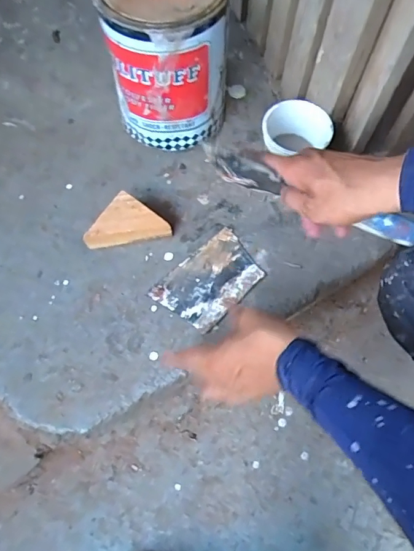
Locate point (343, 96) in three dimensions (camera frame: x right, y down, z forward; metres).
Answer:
(0.178, -0.234, 0.570)

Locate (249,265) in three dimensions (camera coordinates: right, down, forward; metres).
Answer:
(0.058, -0.014, 0.606)

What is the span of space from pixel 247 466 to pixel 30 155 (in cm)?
56.4

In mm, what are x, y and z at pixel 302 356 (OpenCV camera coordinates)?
(85, 72, 392)

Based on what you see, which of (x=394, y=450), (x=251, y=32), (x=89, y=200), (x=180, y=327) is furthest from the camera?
(x=251, y=32)

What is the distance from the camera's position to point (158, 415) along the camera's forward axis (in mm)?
639

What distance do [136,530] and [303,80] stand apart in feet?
2.174

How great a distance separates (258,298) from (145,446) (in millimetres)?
271

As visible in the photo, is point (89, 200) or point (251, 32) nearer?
point (89, 200)

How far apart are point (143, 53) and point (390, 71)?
11.43 inches

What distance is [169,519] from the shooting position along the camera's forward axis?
1.961ft

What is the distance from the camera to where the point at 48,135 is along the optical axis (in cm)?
69.1

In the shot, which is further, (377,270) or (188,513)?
(377,270)

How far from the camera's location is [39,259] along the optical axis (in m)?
0.616

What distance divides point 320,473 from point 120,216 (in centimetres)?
44.8

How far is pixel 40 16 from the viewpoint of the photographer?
2.621ft

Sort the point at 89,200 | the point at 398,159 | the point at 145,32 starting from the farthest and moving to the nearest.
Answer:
1. the point at 89,200
2. the point at 145,32
3. the point at 398,159

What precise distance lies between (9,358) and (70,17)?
616 mm

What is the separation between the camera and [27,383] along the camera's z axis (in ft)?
1.847

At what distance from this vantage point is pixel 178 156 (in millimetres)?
669

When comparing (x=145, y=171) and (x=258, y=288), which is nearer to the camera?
(x=258, y=288)

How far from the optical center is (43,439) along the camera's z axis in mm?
597

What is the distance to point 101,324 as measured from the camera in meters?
0.586
